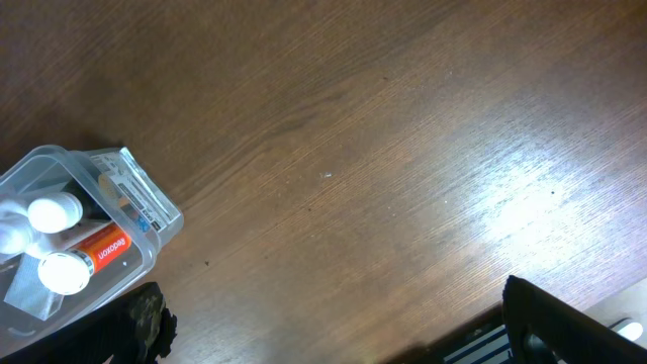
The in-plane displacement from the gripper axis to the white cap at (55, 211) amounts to 20.7 cm left and 5.6 cm down.
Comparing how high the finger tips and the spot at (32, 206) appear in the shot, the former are lower.
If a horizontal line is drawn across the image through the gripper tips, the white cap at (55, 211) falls above it.
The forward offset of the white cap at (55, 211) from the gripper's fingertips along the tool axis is 14.6 cm.
